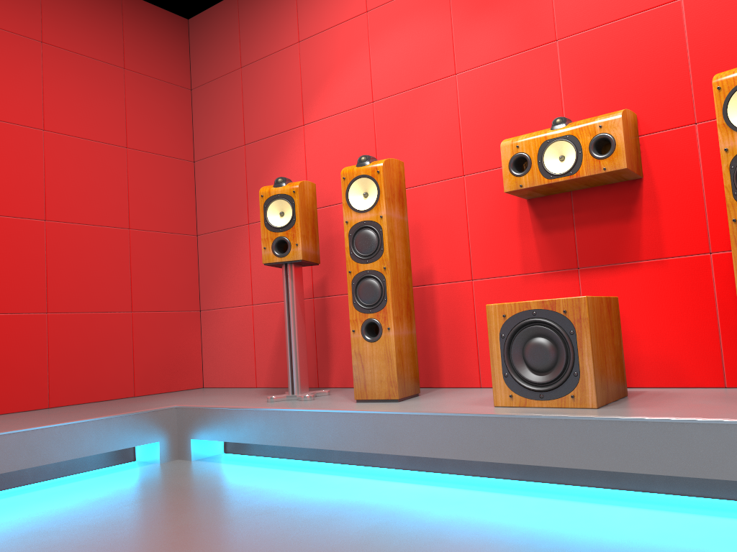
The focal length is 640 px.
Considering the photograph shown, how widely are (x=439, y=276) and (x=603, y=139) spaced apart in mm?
1007

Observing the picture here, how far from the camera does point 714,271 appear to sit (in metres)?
2.38

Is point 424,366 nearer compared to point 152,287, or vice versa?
point 424,366

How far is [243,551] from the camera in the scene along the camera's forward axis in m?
1.63

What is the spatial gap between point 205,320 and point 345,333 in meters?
1.18

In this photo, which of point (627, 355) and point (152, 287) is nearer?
point (627, 355)

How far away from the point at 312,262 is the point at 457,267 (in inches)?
27.3

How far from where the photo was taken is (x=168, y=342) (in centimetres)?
396

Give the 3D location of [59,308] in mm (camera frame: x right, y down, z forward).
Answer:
(-1668, 177, 3443)

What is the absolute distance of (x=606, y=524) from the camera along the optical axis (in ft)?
5.46

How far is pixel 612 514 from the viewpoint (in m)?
1.74

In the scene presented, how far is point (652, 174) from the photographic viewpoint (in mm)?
2522

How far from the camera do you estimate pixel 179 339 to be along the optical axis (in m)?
4.03

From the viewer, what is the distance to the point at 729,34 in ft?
7.79

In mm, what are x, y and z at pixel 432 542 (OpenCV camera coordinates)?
(161, 673, 1612)

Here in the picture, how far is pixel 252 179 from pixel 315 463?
6.25 ft

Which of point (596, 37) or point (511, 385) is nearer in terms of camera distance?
point (511, 385)

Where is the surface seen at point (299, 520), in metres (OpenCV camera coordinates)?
(-0.20, 0.72, 1.88)

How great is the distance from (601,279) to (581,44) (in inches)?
39.6

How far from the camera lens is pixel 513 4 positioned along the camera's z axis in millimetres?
2906

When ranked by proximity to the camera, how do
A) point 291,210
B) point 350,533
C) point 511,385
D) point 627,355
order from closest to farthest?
point 350,533 → point 511,385 → point 627,355 → point 291,210

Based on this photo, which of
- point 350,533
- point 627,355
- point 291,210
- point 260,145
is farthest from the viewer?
point 260,145

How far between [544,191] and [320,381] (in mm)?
1617
